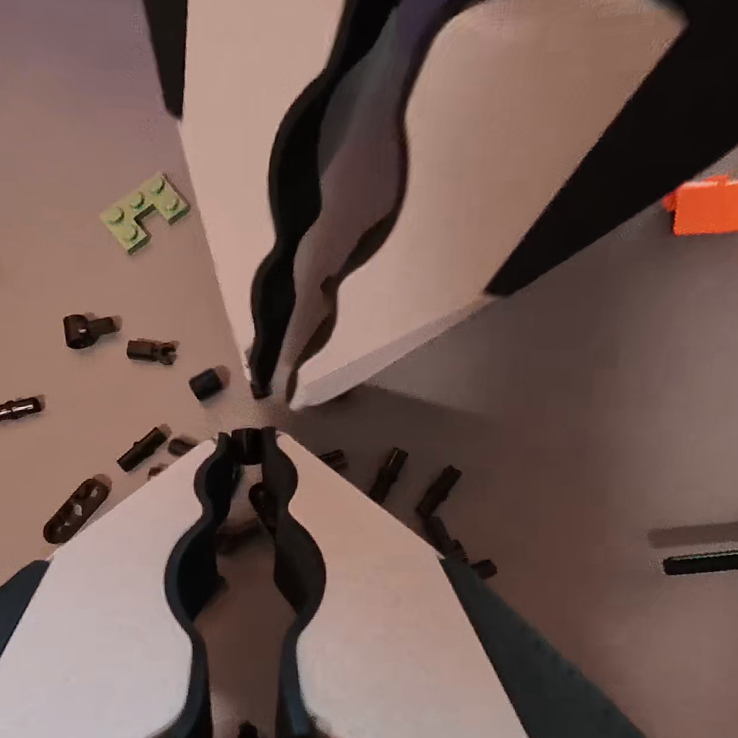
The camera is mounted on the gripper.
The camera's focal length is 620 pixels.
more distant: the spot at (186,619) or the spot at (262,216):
The spot at (262,216).
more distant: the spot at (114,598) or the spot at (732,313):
The spot at (732,313).
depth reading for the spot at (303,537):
9.6 cm.
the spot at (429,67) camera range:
9.7 cm.
